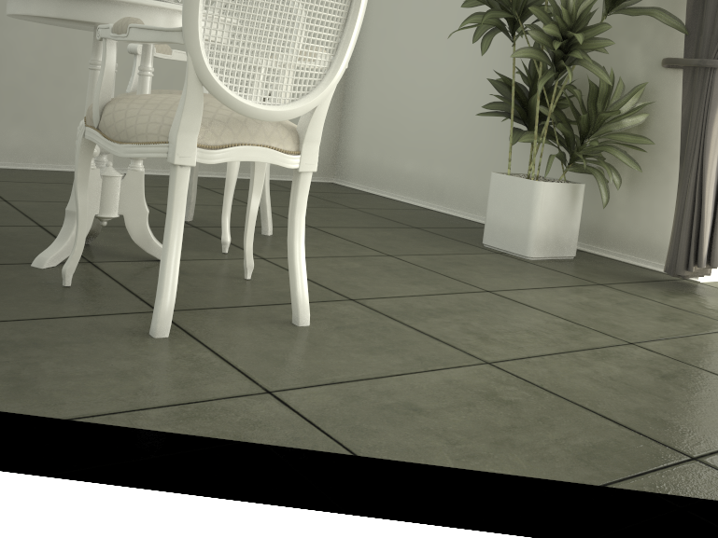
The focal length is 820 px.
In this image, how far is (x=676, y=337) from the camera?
8.43 ft

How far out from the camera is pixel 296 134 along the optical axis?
84.6 inches

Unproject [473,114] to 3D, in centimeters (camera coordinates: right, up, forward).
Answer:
(68, 91, 476)

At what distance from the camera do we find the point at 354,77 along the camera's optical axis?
576 cm

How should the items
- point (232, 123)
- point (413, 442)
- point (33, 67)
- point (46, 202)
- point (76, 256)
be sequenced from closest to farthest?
point (413, 442)
point (232, 123)
point (76, 256)
point (46, 202)
point (33, 67)

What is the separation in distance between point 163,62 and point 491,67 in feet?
6.68

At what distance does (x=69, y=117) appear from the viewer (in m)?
4.86

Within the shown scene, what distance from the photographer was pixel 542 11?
3352 millimetres

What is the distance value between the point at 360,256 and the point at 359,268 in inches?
8.7

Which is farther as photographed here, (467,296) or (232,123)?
(467,296)

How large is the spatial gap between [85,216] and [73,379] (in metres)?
0.76

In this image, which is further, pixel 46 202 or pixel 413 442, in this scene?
pixel 46 202

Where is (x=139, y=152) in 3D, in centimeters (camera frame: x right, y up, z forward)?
(-53, 28, 202)

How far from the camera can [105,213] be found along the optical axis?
2.71 metres

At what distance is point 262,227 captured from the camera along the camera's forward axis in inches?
139

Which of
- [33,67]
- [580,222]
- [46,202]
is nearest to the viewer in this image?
[46,202]

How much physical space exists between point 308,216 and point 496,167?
116 cm

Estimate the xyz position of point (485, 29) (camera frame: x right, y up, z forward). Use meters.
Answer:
(0.64, 1.21, 4.04)

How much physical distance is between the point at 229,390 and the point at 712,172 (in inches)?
90.3

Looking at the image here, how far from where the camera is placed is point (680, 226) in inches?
132

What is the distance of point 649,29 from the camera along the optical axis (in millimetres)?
3738

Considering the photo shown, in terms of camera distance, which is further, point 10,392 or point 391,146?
point 391,146

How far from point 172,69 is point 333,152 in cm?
134
